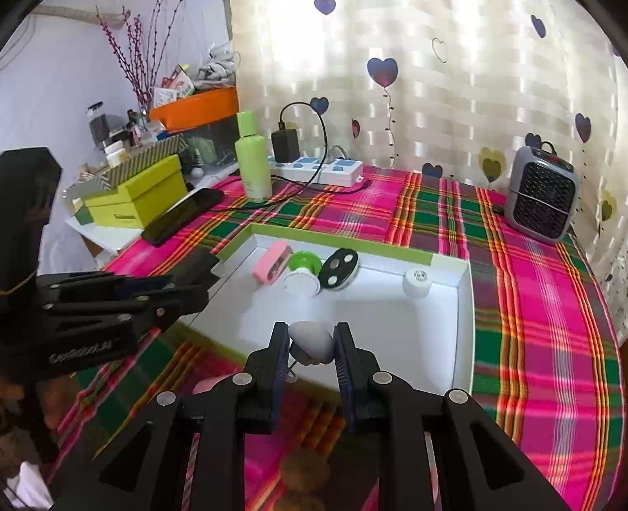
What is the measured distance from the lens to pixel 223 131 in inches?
21.48

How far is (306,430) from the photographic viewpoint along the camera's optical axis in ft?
0.460

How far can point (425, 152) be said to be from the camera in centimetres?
45.1

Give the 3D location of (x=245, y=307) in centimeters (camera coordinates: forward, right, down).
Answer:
(23.2, -6.6, 4.9)

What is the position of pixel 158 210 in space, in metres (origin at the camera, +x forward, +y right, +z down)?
(0.424, -0.307, -0.093)

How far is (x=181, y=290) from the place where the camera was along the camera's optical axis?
0.140m

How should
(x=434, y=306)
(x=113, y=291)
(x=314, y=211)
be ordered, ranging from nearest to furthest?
(x=113, y=291) < (x=434, y=306) < (x=314, y=211)

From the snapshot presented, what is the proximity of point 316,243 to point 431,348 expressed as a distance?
0.152m

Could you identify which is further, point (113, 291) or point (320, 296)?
point (320, 296)

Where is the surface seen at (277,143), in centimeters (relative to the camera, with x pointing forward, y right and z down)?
(45.6, -7.0, -21.9)

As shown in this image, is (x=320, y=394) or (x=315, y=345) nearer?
(x=315, y=345)

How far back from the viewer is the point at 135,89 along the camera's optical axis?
548 mm

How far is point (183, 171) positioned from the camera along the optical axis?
581 millimetres

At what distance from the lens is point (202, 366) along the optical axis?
0.183m

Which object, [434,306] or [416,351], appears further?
[434,306]

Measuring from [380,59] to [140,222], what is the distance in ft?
1.801

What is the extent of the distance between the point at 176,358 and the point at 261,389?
16.6 centimetres

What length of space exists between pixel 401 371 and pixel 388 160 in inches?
18.19

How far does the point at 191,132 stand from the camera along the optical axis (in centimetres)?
50.8

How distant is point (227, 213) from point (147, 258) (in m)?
0.149

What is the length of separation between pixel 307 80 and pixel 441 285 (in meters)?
0.520

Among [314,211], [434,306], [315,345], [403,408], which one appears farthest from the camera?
[314,211]

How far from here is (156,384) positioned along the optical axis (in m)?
0.168
